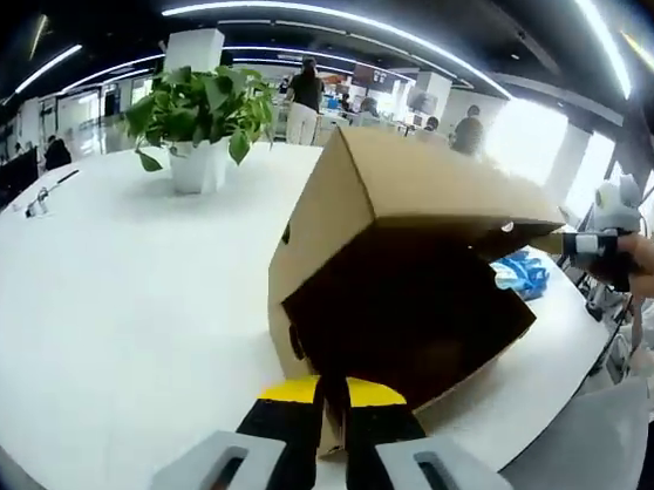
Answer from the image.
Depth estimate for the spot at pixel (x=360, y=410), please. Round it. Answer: 3in
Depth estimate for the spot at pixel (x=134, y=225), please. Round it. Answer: 14in
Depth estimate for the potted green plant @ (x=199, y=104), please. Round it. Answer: 14in
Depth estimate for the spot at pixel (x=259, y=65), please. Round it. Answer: 190in
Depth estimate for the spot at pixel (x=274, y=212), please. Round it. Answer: 19in
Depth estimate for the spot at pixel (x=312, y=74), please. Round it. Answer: 86in
